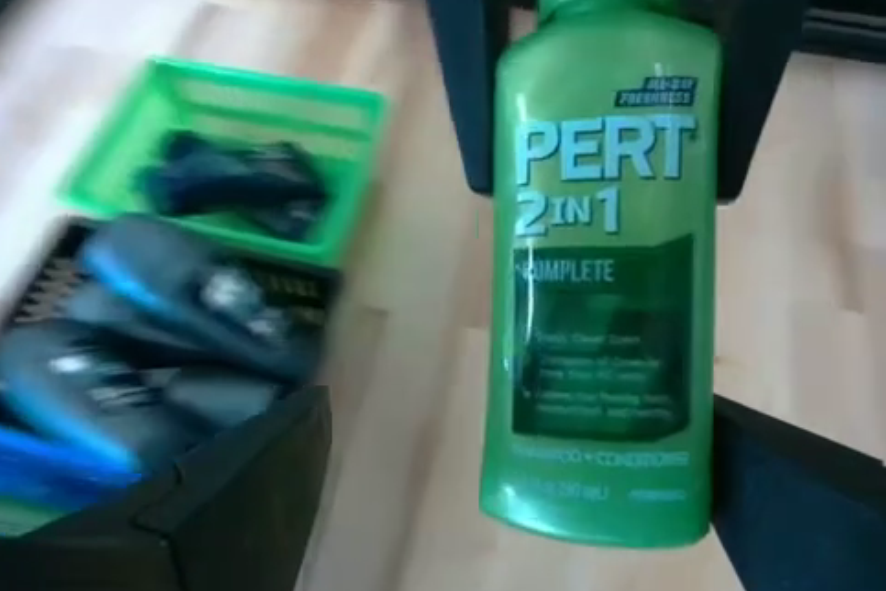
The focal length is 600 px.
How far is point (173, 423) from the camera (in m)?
0.243
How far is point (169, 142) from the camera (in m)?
0.359
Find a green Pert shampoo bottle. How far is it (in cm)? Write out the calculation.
Pixel: (606, 105)
Opposite edges: (494, 257), (712, 262)
Apparent size = √((712 − 494)² + (262 − 257)²) = 218 px
True size ≈ 3.2 cm
Depth = focal length × true size / apparent size = 600 × 3.2 / 218 = 8.8 cm
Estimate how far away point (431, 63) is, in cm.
43.6
